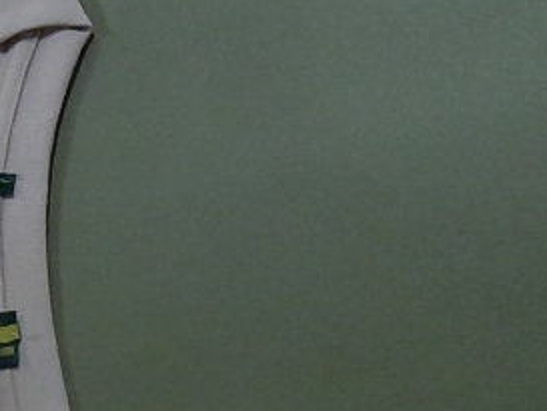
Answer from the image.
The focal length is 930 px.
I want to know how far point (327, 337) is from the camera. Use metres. 0.27 meters
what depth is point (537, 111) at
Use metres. 0.27 meters
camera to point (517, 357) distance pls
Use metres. 0.26 meters
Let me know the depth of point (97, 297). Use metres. 0.29 meters
